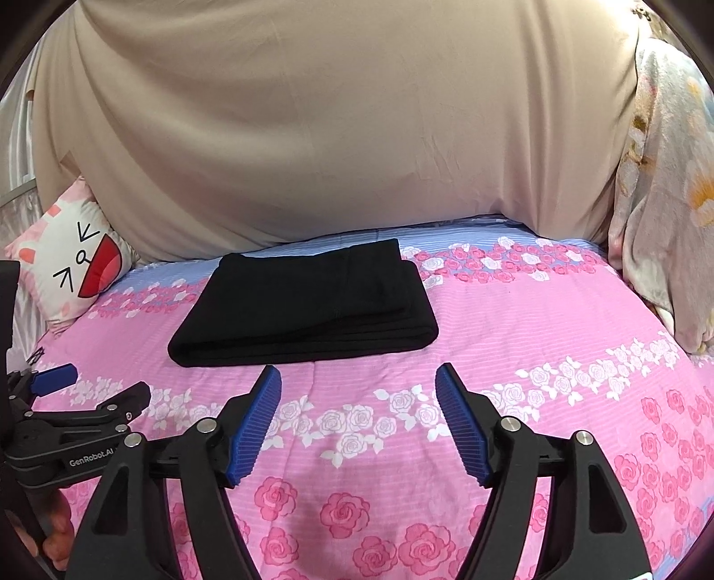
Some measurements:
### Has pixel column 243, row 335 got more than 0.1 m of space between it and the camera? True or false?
true

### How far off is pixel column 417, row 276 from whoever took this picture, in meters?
0.346 m

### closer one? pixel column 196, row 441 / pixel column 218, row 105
pixel column 196, row 441

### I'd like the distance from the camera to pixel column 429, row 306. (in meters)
0.307 m

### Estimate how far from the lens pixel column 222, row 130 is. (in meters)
0.341 m

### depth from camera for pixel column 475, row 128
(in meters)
0.353 m

